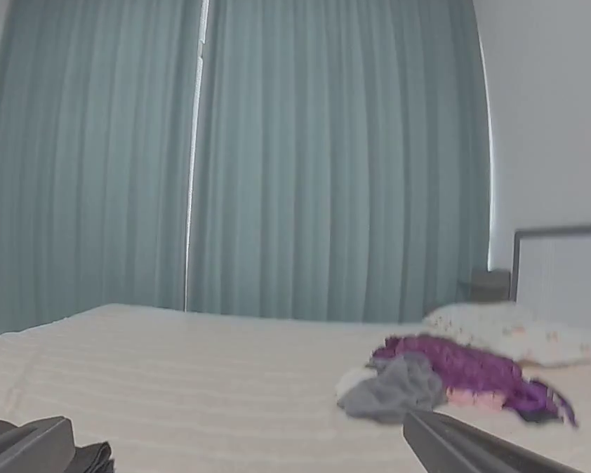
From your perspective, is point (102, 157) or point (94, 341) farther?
point (102, 157)

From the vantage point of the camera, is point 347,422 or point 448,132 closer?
point 347,422

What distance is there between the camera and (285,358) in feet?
3.429

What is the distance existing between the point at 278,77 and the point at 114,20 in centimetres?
121.0

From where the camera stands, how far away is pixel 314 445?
55.8 cm

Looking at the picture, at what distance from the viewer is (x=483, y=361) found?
0.791 m

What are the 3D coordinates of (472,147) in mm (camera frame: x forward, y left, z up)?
(1998, -1022, 501)

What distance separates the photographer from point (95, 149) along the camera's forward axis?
1.974 m

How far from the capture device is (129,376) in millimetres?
758

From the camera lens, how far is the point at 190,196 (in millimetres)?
1960

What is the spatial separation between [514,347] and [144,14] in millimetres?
2588

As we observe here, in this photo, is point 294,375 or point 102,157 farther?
point 102,157

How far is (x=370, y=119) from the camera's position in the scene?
1983 mm

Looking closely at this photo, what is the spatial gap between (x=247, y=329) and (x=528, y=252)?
1.316 metres

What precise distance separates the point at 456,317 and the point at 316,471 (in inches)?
44.65

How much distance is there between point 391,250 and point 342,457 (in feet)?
5.060

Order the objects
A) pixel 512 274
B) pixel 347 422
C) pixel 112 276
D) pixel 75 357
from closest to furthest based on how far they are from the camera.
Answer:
pixel 347 422 < pixel 75 357 < pixel 512 274 < pixel 112 276

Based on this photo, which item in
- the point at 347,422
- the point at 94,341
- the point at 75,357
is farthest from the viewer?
the point at 94,341

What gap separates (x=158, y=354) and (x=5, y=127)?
7.268 ft

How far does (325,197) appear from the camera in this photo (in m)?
1.973

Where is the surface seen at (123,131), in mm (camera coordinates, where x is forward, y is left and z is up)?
(1973, 1013, 640)

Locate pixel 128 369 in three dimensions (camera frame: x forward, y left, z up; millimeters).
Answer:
(809, 410, -336)

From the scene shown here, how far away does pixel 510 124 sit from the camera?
1.771m
